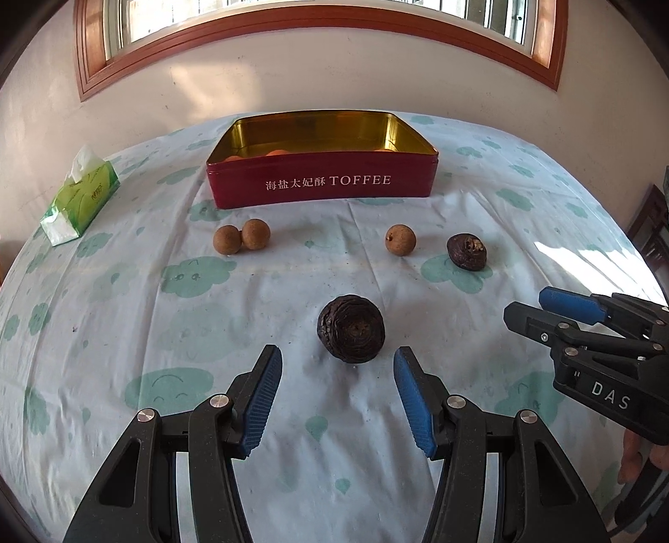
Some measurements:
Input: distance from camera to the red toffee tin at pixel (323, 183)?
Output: roughly 24.0 cm
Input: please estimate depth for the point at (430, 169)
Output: roughly 24.0 cm
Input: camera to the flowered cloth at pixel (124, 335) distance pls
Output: roughly 14.5 cm
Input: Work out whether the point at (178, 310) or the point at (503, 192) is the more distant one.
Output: the point at (503, 192)
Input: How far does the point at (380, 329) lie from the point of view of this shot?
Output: roughly 13.9 cm
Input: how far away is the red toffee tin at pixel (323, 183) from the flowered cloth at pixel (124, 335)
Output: roughly 22.0 cm
